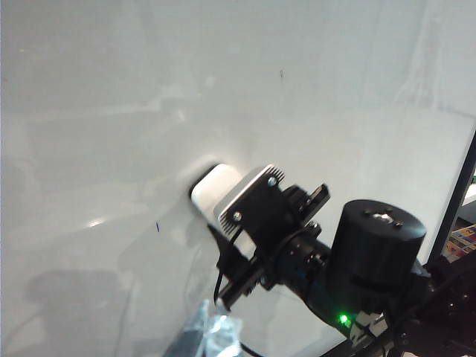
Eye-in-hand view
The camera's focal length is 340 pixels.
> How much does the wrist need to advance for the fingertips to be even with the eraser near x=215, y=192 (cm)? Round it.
Looks like 26 cm.
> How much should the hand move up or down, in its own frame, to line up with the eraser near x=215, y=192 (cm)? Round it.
It's 12 cm down in the gripper's frame.
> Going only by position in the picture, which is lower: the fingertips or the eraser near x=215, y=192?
In the picture, the fingertips appear lower than the eraser near x=215, y=192.
